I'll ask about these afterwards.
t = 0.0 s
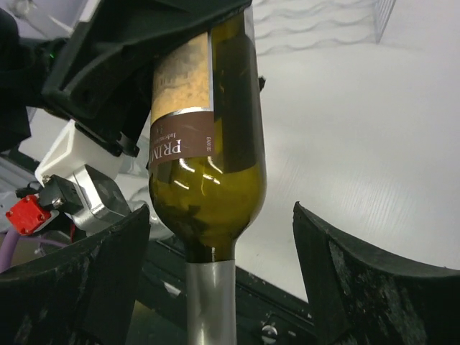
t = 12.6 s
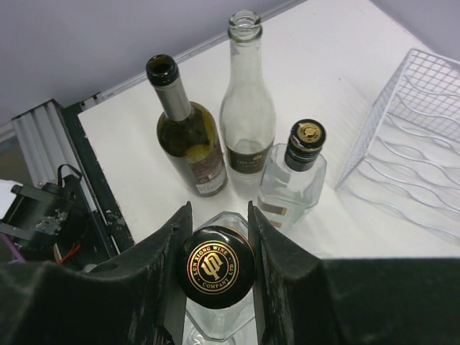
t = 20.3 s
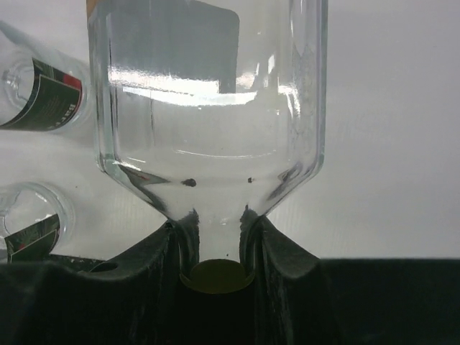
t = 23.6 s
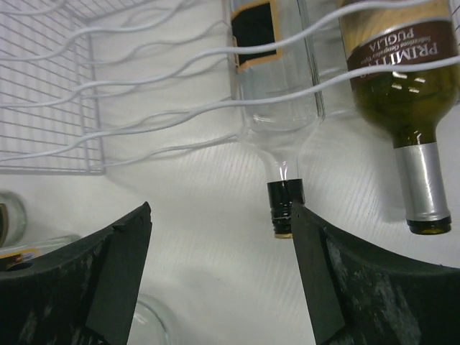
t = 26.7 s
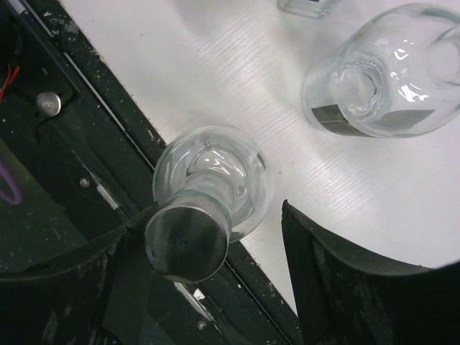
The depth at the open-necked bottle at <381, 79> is 17.9 cm.
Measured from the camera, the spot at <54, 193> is 35.2 cm away.
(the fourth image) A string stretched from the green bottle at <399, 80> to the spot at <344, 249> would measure 17.1 cm.
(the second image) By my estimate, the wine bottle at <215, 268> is 9.9 cm from the camera.
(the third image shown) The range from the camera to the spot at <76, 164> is 34.7 cm.
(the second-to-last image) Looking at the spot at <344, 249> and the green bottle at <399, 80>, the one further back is the green bottle at <399, 80>.
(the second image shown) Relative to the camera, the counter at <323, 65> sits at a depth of 59.2 cm.
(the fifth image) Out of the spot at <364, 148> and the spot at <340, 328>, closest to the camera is the spot at <340, 328>.
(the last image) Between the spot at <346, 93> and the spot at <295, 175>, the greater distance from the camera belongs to the spot at <295, 175>.
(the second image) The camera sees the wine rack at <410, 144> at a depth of 51.3 cm.
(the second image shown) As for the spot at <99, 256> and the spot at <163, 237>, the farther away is the spot at <99, 256>.
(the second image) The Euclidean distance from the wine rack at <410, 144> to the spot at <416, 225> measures 15.1 cm.
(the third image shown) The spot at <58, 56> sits 30.9 cm from the camera.
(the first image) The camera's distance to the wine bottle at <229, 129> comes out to 15.8 cm.
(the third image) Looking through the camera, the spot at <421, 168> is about 36.9 cm away.
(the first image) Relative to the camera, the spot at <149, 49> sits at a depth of 16.2 cm.
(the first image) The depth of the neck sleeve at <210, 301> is 14.6 cm.
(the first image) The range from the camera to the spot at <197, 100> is 15.9 cm.
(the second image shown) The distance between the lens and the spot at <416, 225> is 46.2 cm.
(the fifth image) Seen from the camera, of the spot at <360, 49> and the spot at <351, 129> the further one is the spot at <351, 129>.
